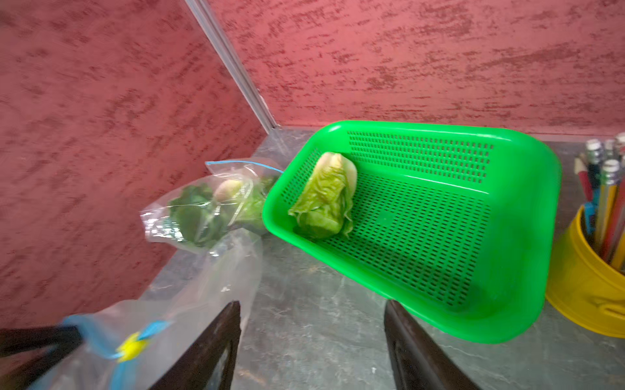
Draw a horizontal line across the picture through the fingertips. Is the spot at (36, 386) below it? Yes.
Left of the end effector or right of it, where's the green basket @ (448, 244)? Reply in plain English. The green basket @ (448, 244) lies to the gripper's right.
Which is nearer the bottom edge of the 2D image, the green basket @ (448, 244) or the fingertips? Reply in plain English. The fingertips are closer to the bottom edge than the green basket @ (448, 244).
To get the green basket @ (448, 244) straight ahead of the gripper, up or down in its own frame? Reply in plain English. In the tool frame, pointing straight at the green basket @ (448, 244) requires the gripper to move down.
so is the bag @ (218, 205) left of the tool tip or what yes
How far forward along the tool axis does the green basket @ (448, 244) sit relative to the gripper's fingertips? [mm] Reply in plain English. In the gripper's forward direction, the gap from the tips to the green basket @ (448, 244) measures 204 mm.
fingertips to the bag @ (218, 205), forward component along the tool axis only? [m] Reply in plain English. The gripper's remaining advance to be level with the bag @ (218, 205) is 0.281 m.
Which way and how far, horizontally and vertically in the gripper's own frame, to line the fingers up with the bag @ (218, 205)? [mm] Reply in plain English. Aligning the claw with the bag @ (218, 205) in gripper coordinates takes 167 mm to the left and 111 mm down.
